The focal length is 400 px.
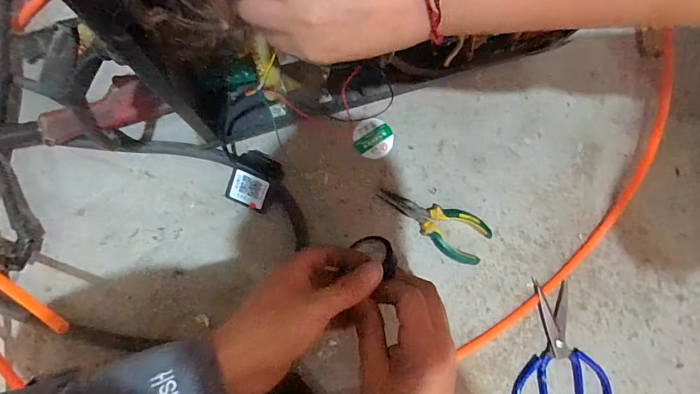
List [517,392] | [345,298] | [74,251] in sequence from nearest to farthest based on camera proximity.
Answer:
[345,298]
[74,251]
[517,392]

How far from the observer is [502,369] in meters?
0.531

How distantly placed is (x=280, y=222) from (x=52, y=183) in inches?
10.73

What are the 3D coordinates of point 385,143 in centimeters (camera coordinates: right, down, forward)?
(4.7, -7.1, 53.2)

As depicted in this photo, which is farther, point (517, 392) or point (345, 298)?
point (517, 392)

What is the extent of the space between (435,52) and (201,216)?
0.350m

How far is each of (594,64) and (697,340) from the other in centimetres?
41.9

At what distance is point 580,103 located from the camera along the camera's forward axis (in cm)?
56.0

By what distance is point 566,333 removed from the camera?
539mm

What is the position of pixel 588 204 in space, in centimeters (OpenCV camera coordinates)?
(33.1, 1.0, 55.5)

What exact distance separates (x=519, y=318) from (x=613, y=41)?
1.365ft

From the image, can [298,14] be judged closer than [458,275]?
Yes

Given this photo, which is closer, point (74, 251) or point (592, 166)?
point (74, 251)

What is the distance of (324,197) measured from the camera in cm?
51.0

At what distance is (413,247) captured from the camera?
0.524 metres

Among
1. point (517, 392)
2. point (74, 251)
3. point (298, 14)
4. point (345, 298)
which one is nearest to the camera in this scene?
point (298, 14)

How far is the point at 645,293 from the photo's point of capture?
0.563m

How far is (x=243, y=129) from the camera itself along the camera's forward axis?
48.7 centimetres

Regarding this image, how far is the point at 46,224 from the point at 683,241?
83.9cm

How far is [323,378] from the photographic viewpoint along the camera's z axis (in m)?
0.495

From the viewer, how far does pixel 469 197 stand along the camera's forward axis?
538 millimetres

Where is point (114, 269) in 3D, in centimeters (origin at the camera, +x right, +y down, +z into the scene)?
(-28.0, 8.6, 47.6)

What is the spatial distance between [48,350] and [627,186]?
0.760 m
